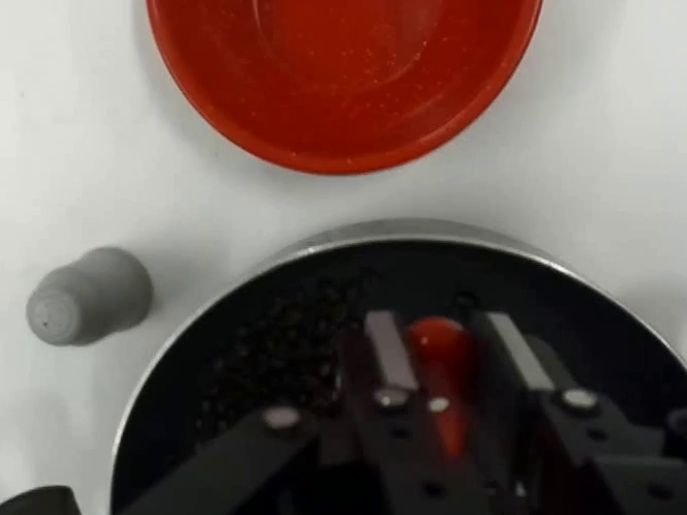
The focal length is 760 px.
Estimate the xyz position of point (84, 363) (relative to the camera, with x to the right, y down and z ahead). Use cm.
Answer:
(-14.3, 5.9, 40.9)

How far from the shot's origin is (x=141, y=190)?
39.6 centimetres

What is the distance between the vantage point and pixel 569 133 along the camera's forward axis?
14.56 inches

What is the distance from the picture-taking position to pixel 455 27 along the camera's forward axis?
358 mm

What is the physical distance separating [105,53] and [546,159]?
0.749 ft

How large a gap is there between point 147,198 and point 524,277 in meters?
0.199

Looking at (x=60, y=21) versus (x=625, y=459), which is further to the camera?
(x=60, y=21)

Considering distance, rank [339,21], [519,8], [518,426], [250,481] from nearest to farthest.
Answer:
[250,481] → [518,426] → [519,8] → [339,21]

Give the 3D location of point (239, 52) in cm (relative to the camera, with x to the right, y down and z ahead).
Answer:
(-4.8, -9.4, 35.0)

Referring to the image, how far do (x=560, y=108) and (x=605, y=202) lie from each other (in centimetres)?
5.0

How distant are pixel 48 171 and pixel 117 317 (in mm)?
102

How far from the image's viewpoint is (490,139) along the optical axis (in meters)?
0.373

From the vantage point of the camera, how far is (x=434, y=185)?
0.379 metres

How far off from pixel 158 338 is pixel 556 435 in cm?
31.0

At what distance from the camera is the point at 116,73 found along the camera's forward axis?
1.277 ft

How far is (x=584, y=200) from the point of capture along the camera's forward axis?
37.3 centimetres

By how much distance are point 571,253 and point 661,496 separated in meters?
0.288

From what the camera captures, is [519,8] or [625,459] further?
[519,8]

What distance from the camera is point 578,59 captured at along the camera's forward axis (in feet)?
1.198

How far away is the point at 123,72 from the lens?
389 millimetres

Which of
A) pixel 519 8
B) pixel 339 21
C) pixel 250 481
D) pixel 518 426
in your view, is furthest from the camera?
pixel 339 21

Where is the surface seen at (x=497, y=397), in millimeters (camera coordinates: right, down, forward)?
(31, 28, 155)
